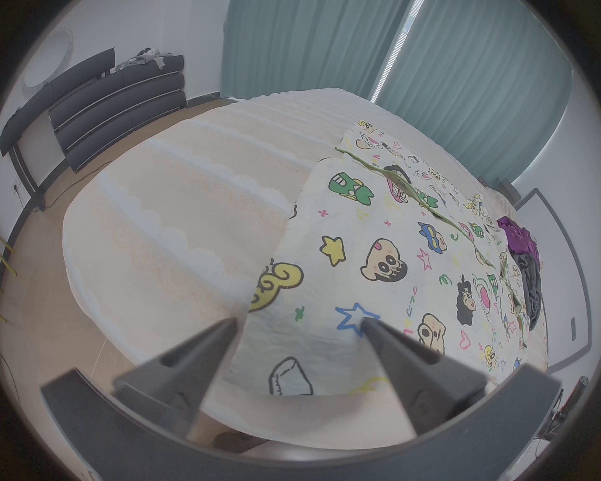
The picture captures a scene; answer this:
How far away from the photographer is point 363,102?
0.74m

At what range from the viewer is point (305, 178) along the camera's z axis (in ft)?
0.52

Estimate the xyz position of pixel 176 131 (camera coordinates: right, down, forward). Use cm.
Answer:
(-17.0, -14.9, 16.4)

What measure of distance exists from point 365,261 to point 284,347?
0.259 ft

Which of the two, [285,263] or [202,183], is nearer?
[285,263]

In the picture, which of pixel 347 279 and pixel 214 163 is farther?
pixel 214 163

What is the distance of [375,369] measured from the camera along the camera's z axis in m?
0.08

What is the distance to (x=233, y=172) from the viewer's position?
0.453 ft

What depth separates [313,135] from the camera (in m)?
0.23

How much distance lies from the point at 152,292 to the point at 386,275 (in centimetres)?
15.5

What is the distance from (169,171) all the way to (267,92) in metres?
1.97

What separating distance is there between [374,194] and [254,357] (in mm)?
174

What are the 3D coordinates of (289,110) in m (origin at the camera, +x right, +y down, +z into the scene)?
(-0.022, -0.274, 0.288)

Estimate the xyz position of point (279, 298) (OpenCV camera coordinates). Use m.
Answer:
(-0.011, 0.033, 0.088)

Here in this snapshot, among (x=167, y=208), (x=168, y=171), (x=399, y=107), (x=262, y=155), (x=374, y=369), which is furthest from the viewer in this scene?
(x=399, y=107)

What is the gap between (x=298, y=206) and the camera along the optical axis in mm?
131

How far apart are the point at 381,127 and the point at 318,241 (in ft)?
1.75

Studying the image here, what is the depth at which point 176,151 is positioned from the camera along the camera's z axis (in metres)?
0.14

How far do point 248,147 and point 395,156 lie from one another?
0.924 feet

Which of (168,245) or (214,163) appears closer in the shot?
(168,245)

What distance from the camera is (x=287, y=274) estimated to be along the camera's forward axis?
96 millimetres

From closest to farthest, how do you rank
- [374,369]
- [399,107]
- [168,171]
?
[374,369]
[168,171]
[399,107]

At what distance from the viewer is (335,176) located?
16.0cm
